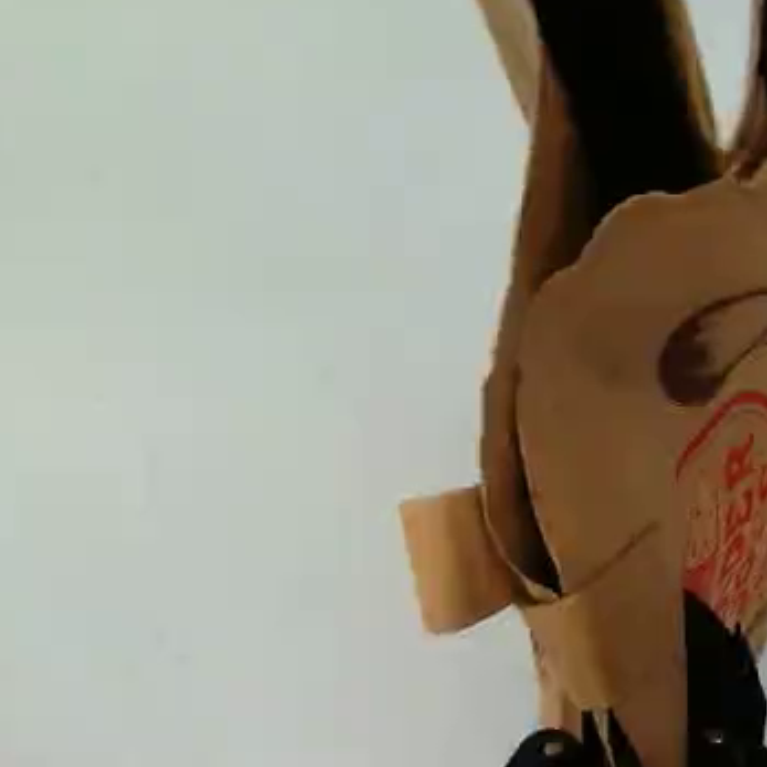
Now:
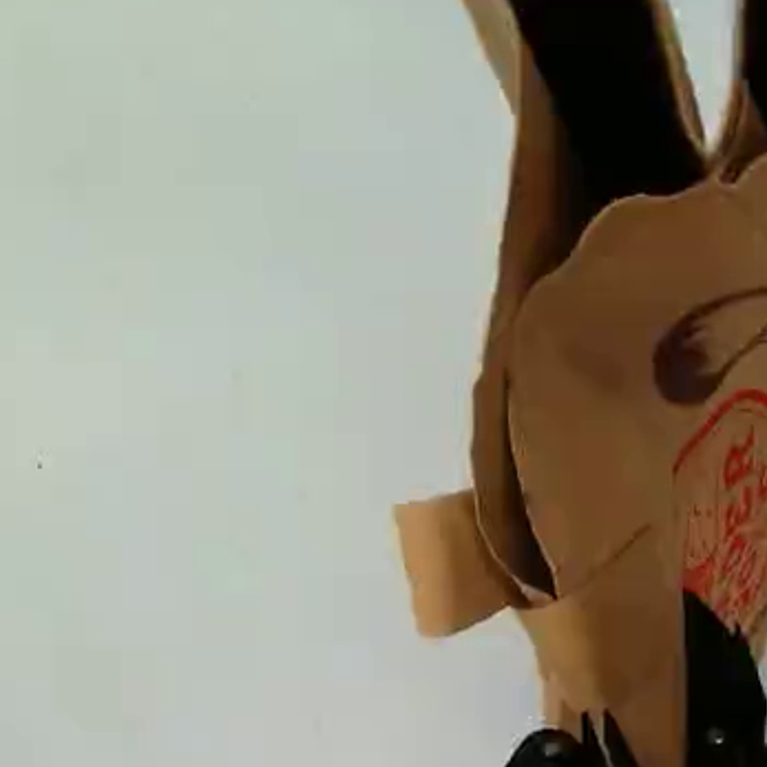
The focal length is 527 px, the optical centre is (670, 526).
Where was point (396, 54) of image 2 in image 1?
[333, 77]
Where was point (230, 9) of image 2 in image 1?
[133, 27]
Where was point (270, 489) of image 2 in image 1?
[204, 591]
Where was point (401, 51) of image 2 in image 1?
[339, 74]
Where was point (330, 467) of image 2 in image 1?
[272, 567]
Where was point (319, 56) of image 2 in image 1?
[239, 81]
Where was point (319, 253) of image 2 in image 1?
[248, 319]
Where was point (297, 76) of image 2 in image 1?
[213, 106]
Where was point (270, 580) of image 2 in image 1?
[209, 691]
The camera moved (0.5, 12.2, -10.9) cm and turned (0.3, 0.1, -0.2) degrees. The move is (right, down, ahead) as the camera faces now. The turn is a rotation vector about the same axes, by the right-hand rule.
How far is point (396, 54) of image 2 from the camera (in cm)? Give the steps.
Same point in image 1: (333, 77)
Lens distortion: too large to triangulate
Estimated depth ≈ 54.6 cm
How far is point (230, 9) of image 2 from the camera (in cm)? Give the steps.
Same point in image 1: (133, 27)
Lens distortion: too large to triangulate
Estimated depth ≈ 53.3 cm
